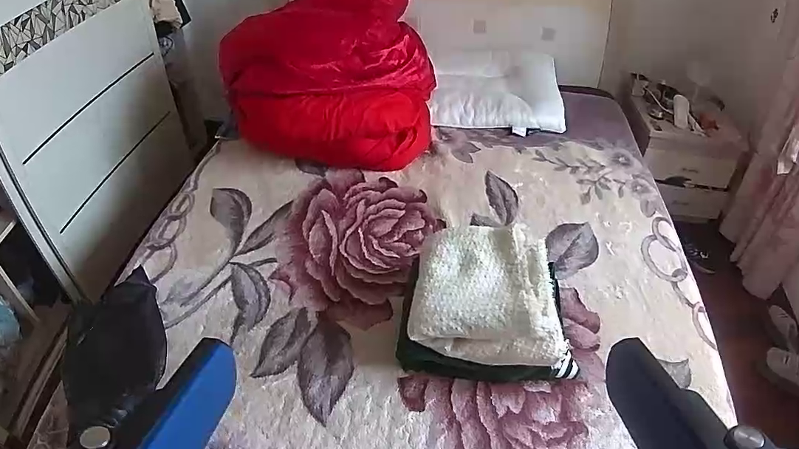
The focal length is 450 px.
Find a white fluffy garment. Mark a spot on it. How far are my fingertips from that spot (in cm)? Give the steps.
Where the fingertips would meet: at (410, 328), depth ≈ 13.1 cm
White fluffy garment: at (482, 301), depth ≈ 86.5 cm
Ahead = object depth − fingertip depth = 86.5 − 13.1 = 73.4 cm
Right of the fingertips ≈ 14.0 cm
Down from the fingertips ≈ 14.3 cm
Straight-line distance = √(ahead² + right² + down²) = √(73.4² + 14.0² + 14.3²) = 76.1 cm
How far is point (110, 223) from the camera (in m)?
1.532
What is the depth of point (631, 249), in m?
1.064
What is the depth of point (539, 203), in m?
1.207
